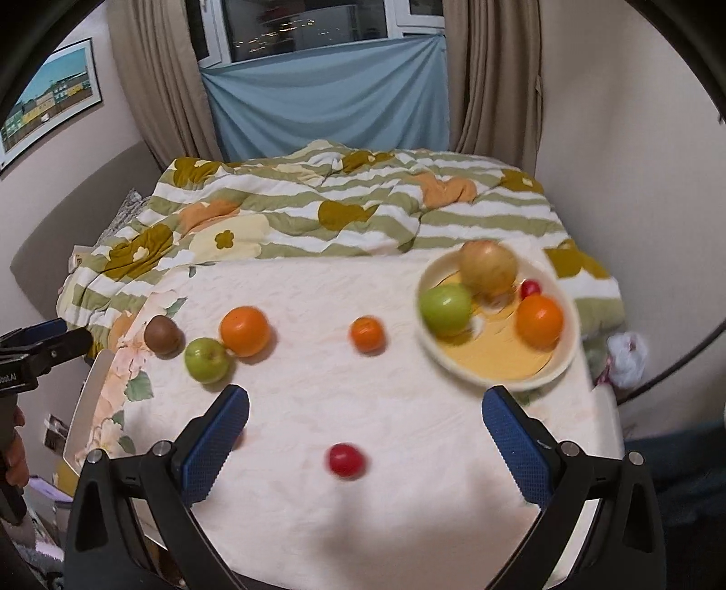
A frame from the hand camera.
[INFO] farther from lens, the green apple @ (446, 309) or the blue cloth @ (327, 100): the blue cloth
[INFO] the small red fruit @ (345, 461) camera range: 20.1 centimeters
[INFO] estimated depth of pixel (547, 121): 81.6 centimeters
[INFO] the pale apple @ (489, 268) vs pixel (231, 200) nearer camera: the pale apple @ (489, 268)
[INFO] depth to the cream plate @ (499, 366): 25.9 centimeters
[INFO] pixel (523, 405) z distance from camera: 23.4 centimeters
